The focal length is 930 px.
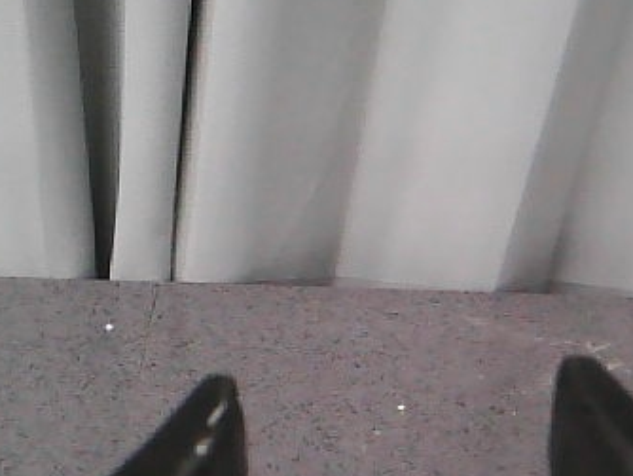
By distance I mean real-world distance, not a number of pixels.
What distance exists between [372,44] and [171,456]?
53.8 cm

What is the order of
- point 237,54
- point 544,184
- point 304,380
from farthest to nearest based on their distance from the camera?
point 544,184 > point 304,380 > point 237,54

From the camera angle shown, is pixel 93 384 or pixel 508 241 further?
pixel 508 241

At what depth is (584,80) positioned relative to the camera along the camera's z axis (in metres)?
0.599

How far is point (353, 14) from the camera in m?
0.590

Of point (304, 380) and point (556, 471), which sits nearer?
point (556, 471)

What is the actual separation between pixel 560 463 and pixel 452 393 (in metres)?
0.501

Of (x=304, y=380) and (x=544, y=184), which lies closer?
(x=304, y=380)

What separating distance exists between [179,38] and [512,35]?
205mm

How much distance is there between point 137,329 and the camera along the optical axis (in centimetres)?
62.8

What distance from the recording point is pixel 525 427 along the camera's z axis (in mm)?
580

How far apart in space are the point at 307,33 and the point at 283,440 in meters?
0.248

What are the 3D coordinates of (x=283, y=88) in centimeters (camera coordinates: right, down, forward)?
(-2.1, -9.5, 59.3)

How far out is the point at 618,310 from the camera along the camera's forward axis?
0.676 meters

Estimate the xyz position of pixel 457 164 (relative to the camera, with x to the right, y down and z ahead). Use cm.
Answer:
(9.7, -5.1, 63.7)

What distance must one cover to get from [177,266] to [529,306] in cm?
25.5

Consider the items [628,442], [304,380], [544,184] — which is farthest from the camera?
[544,184]

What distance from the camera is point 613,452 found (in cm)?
8.8

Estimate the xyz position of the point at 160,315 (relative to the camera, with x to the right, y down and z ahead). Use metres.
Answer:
(-0.104, 0.051, 0.640)

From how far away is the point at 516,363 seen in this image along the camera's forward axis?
2.048 ft

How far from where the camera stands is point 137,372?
1.961 feet

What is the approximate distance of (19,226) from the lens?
640 millimetres

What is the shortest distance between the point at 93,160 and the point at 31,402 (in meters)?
0.162
